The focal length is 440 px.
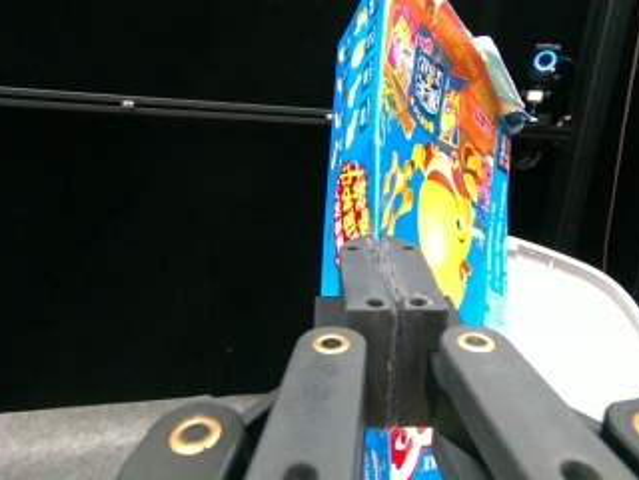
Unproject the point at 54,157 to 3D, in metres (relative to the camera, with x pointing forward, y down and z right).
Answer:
(1.068, -0.200, -0.635)

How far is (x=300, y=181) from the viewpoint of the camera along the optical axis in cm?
121.2

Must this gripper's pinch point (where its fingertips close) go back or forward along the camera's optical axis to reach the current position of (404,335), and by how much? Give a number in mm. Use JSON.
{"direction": "back", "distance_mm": 31}

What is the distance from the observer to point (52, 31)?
96.7 centimetres

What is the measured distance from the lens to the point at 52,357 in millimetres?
1293

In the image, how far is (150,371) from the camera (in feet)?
4.476

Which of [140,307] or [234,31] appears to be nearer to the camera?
[234,31]

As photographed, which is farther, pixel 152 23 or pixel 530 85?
pixel 530 85

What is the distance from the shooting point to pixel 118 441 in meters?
1.331

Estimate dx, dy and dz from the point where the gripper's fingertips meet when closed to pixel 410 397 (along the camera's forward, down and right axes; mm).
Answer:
(-29, 24, 4)

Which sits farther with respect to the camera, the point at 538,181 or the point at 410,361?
the point at 538,181

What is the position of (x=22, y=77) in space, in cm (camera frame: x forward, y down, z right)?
(98.7, -36.2, -65.7)

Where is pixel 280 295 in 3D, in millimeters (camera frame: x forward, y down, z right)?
(1334, 168, -117)

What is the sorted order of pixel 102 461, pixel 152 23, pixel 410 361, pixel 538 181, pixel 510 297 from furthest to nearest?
pixel 538 181 → pixel 102 461 → pixel 152 23 → pixel 510 297 → pixel 410 361

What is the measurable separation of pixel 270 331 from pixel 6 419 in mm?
887

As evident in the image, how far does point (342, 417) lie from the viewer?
0.056 meters

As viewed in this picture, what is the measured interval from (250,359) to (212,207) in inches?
20.52

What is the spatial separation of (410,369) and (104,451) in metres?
1.500

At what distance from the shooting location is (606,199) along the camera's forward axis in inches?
53.44

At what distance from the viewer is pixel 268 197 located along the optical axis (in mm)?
1212

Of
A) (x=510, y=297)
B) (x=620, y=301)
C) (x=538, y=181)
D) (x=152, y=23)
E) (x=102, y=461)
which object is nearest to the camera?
(x=620, y=301)

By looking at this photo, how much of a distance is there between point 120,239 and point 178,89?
42.7cm

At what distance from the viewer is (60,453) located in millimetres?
1298

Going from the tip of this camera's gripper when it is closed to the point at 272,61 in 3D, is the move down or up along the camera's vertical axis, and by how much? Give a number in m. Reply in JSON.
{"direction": "up", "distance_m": 0.449}

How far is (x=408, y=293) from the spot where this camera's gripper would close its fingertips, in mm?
26

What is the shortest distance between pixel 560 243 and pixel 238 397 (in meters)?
1.199

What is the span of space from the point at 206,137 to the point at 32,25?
419 mm
